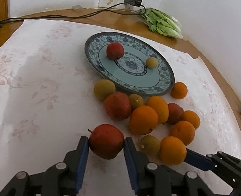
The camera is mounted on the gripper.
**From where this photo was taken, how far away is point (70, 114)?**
147 millimetres

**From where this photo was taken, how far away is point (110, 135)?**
110 millimetres

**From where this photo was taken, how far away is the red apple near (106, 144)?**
107 millimetres

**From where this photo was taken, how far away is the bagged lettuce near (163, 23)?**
451 millimetres

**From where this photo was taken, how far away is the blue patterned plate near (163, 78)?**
250 millimetres

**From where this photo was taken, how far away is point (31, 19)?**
254 millimetres

